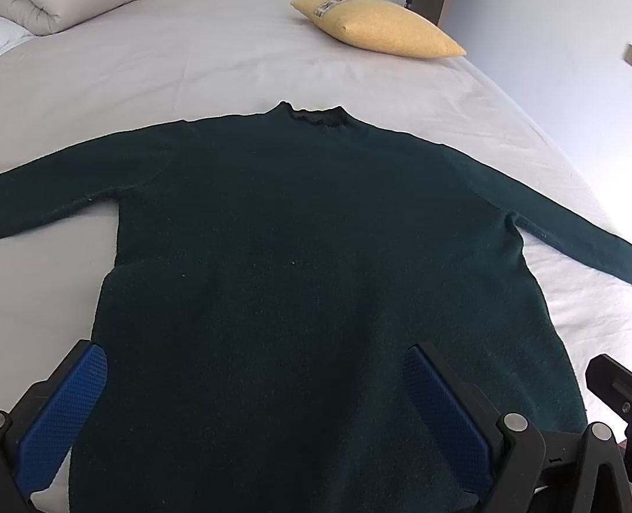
closest between the surface at 211,40 and the surface at 82,269 = surface at 82,269
closest between the surface at 326,235 and the surface at 527,104 = surface at 326,235
closest between the surface at 214,105 and the surface at 129,49 = surface at 214,105
camera-to-surface at 348,81 distance (centimetres) = 92.4
the surface at 82,269 → the surface at 129,49 length (centimetres) = 86.2
direct distance the surface at 348,81–the surface at 326,235 (centimetres) = 66.3
